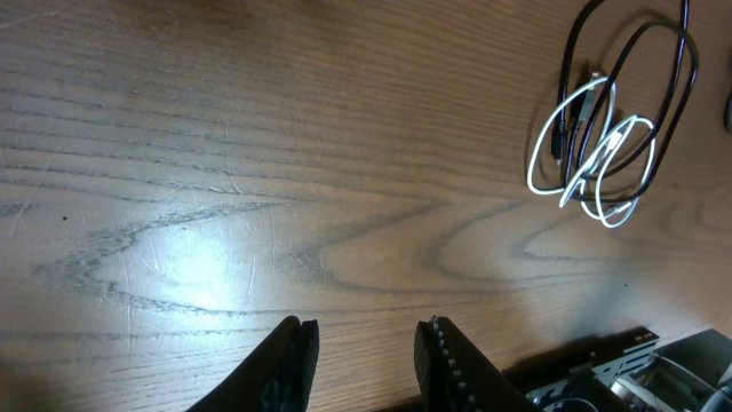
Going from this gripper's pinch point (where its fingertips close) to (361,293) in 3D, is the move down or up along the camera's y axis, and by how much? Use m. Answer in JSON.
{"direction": "down", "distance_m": 0.027}

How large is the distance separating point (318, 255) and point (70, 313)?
0.414ft

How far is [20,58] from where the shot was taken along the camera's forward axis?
0.440 feet

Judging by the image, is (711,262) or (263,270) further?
(711,262)

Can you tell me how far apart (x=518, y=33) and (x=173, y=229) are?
0.23 meters

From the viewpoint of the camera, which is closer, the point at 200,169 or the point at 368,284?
the point at 200,169

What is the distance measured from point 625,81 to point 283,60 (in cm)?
27.4

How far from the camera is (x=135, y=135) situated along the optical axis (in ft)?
0.53

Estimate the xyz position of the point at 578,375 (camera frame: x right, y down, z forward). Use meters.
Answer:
(0.244, 0.197, 0.430)

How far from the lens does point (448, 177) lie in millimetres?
251

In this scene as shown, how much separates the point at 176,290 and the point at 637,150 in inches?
15.42

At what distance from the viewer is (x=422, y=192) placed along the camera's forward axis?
247 millimetres

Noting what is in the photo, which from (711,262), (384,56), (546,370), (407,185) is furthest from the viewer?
(711,262)

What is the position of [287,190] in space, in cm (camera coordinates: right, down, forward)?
(-4.4, -0.9, 20.2)

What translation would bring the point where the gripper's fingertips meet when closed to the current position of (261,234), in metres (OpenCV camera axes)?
(-0.059, -0.019, 0.111)

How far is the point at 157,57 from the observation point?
0.15 metres

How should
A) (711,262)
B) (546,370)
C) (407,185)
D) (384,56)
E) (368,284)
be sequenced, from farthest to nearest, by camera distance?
(711,262) → (546,370) → (368,284) → (407,185) → (384,56)

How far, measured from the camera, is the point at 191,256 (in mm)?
194

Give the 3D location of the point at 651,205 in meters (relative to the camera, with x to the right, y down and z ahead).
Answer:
(0.307, -0.001, 0.400)

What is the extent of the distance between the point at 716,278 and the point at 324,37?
76.2cm

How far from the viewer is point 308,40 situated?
176 millimetres

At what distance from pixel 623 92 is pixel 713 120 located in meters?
0.17

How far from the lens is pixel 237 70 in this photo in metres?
0.17

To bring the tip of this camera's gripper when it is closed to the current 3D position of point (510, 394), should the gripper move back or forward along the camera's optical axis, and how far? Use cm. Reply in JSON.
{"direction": "back", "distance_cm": 3.5}

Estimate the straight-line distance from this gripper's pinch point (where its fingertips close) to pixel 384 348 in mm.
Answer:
216

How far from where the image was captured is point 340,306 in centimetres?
25.5

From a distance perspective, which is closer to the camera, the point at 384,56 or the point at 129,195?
the point at 129,195
